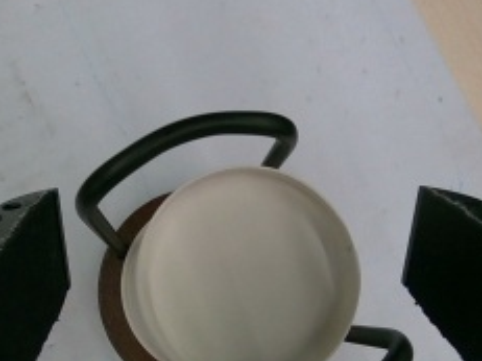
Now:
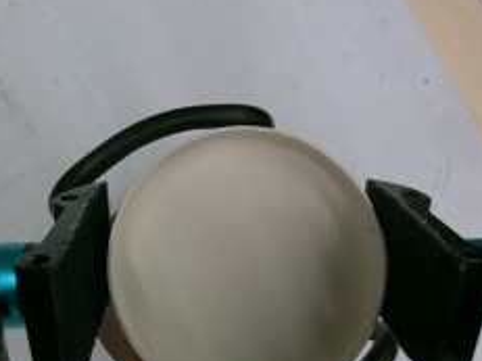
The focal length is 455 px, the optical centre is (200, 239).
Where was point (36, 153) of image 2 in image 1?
[55, 153]
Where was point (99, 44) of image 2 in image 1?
[121, 50]
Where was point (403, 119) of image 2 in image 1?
[417, 136]
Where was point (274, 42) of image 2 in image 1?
[292, 55]
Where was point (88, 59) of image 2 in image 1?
[110, 64]
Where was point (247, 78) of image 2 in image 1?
[264, 89]
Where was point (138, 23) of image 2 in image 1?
[160, 31]
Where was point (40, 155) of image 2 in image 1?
[59, 156]
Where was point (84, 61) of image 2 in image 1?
[106, 66]
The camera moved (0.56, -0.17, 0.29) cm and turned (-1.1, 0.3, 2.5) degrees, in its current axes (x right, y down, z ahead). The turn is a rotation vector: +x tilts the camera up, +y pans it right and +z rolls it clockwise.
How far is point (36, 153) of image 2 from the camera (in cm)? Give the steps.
Match in image 1: (55, 153)
Lens distortion: small
Without the rotation = (55, 153) rotated by (1.1, -0.3, -2.5) degrees = (48, 150)
Parallax in x = 48 − 36 = 12 px
Pixels from centre = 48 − 200 = -152 px
Depth = (focal length × move right − pixels from centre × move ahead) / parallax = (455 × 0.56 − (-152) × 0.29) / 12 = (254.8 − (-44.08)) / 12 = 298.88 / 12 = 24.9 cm
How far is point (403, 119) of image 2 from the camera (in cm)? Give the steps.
Match in image 1: (417, 136)
Lens distortion: small
Without the rotation = (417, 136) rotated by (1.1, -0.3, -2.5) degrees = (410, 118)
Parallax in x = 410 − 403 = 7 px, too small to triangulate
Depth ≈ 26.9 cm
